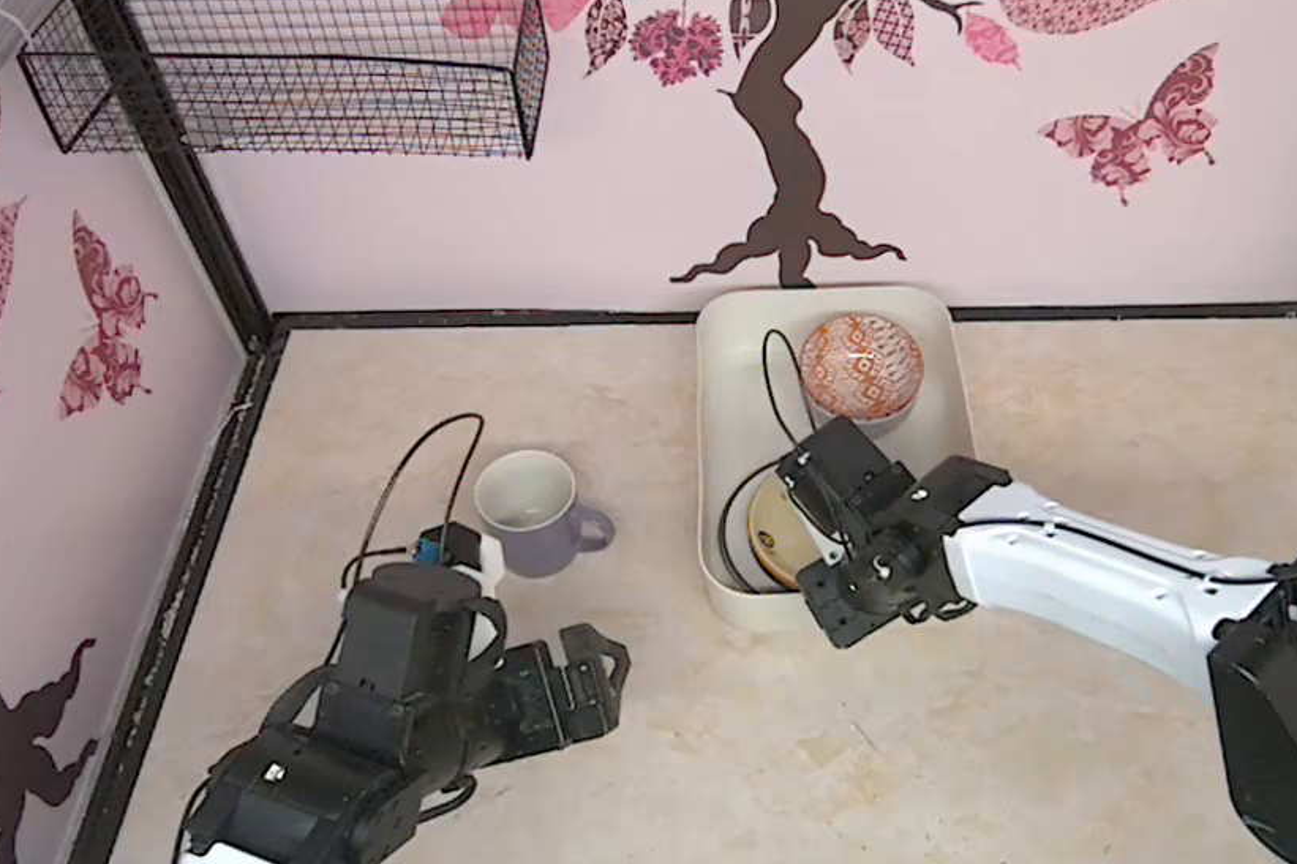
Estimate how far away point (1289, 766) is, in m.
0.502
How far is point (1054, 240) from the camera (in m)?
1.221
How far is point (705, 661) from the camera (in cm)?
97.8
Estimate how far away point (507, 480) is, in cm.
100.8
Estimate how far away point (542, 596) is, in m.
1.024
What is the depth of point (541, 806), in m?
0.908
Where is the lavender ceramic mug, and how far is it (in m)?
(530, 504), 1.051 m
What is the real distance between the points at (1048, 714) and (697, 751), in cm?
28.8
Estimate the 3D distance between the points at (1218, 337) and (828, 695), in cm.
60.7
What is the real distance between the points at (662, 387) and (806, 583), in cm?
39.2
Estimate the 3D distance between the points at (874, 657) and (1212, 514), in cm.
36.4
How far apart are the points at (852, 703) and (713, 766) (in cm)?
12.8
